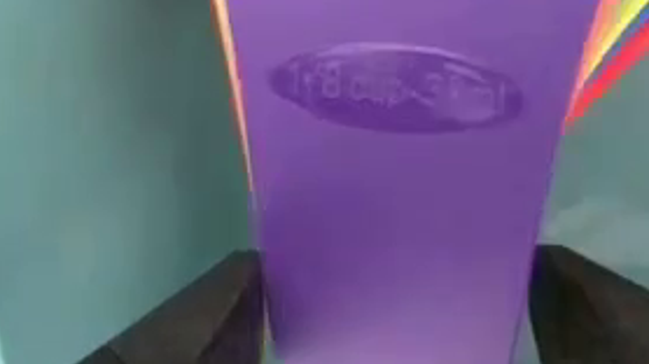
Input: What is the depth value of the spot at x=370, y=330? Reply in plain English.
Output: The depth of the spot at x=370, y=330 is 10.0 cm.
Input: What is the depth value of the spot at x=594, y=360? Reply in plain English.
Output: The depth of the spot at x=594, y=360 is 8.3 cm.
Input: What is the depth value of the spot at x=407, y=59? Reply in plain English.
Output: The depth of the spot at x=407, y=59 is 7.5 cm.
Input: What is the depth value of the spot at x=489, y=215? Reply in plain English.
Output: The depth of the spot at x=489, y=215 is 8.5 cm.
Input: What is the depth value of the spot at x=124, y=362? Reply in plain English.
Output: The depth of the spot at x=124, y=362 is 7.0 cm.
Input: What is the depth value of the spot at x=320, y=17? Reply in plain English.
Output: The depth of the spot at x=320, y=17 is 7.5 cm.
